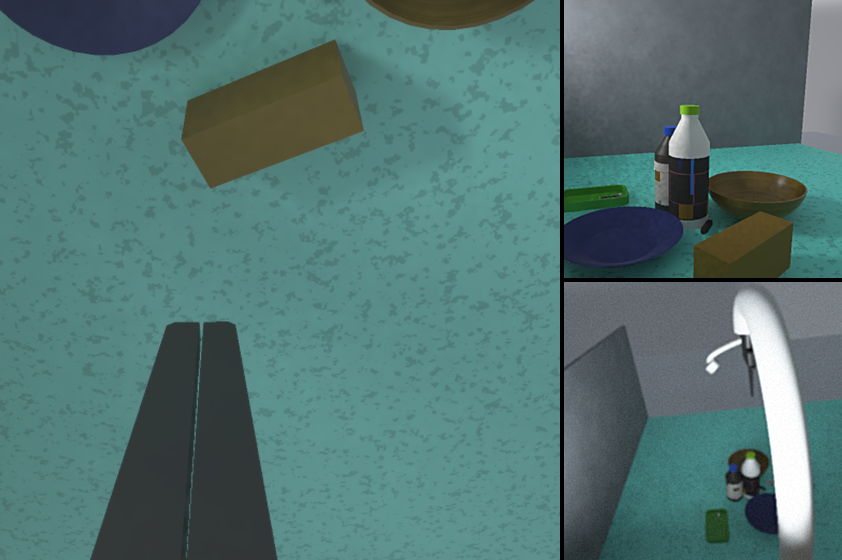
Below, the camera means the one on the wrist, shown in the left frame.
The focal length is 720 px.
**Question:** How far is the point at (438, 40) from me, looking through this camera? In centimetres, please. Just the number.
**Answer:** 54.2

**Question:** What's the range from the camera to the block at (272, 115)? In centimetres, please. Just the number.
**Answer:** 51.4

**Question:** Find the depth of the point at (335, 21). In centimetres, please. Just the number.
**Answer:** 53.0

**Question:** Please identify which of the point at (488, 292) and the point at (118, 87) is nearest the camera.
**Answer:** point at (118, 87)

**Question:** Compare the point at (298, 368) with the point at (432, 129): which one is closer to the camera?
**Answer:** point at (432, 129)

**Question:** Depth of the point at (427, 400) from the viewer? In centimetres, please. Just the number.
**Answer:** 82.5

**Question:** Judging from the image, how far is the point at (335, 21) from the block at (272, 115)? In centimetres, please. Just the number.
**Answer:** 8.8

